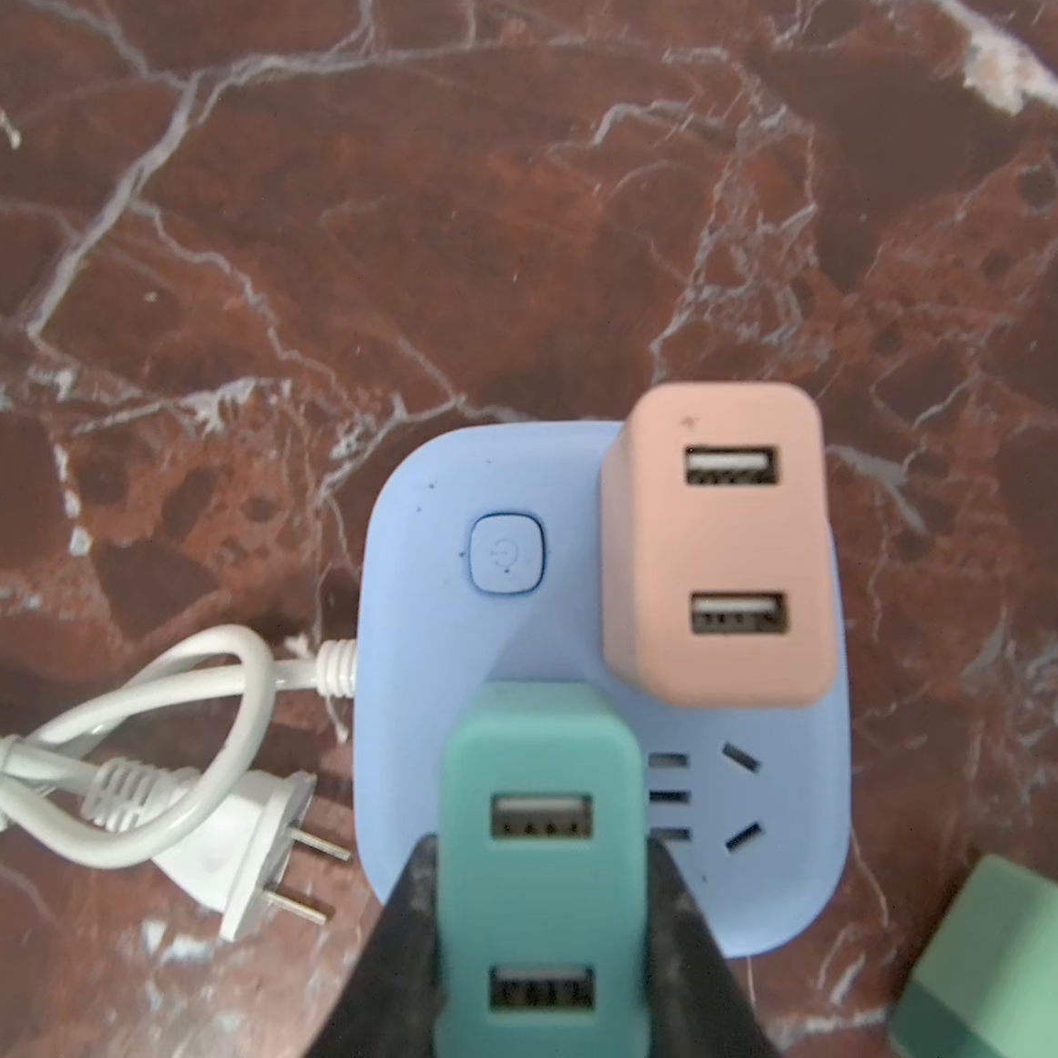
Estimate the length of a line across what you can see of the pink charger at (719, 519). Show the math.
Actual span ~ 3.9 cm
Edges: (719, 383), (719, 707)
Apparent span = 707 - 383 = 324 px
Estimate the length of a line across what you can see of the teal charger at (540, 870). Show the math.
Actual span ~ 2.5 cm
Edges: (437, 870), (646, 870)
Apparent span = 646 - 437 = 209 px
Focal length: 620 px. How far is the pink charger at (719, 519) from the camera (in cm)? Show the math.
Depth = focal length * actual span / apparent span = 620 * 3.9 / 324 = 7.5 cm
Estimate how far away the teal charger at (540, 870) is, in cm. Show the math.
Depth = focal length * actual span / apparent span = 620 * 2.5 / 209 = 7.4 cm
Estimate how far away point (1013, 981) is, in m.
0.121
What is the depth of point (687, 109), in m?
0.175
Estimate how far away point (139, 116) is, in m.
0.174
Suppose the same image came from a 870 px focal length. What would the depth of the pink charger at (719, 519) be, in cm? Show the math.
Depth = focal length * actual span / apparent span = 870 * 3.9 / 324 = 10.5 cm
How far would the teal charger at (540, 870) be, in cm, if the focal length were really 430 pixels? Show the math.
Depth = focal length * actual span / apparent span = 430 * 2.5 / 209 = 5.1 cm
